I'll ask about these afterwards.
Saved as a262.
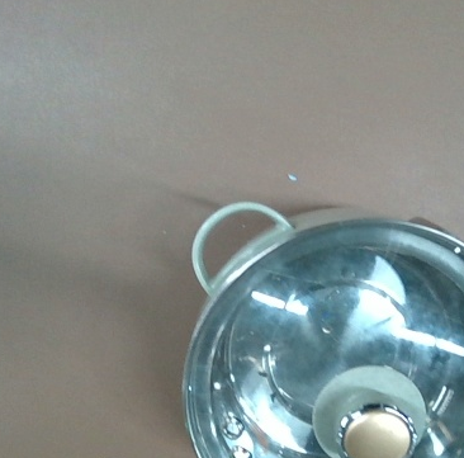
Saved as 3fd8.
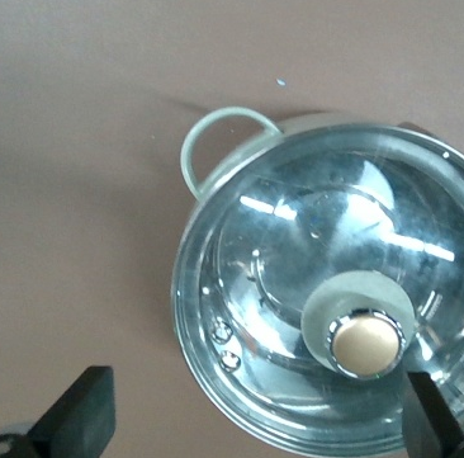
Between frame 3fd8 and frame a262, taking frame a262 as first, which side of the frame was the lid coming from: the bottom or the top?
The bottom

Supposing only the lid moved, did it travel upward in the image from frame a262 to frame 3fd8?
Yes

